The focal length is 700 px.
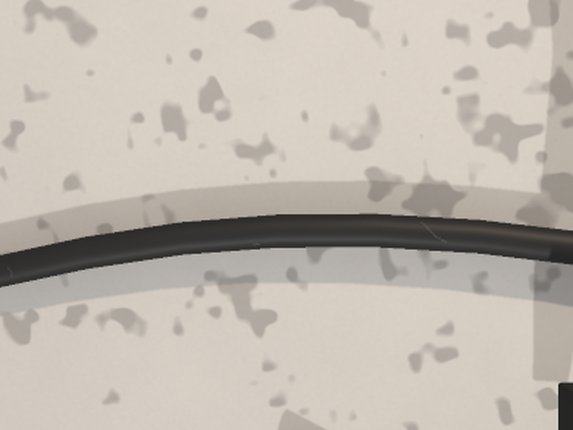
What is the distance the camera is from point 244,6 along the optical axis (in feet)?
0.410

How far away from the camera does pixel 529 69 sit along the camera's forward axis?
12.7 cm

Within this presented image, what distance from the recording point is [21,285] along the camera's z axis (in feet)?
0.435

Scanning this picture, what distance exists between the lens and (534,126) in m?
0.128

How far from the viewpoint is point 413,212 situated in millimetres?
131

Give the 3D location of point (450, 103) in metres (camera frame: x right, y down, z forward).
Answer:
(0.029, -0.020, 0.128)

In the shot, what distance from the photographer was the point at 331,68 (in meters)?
0.127

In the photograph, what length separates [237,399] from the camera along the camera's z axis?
0.446ft

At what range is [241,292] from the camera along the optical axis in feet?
0.436

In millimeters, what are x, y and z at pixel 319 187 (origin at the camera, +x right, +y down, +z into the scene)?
(6, -5, 130)

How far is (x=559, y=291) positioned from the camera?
0.133m
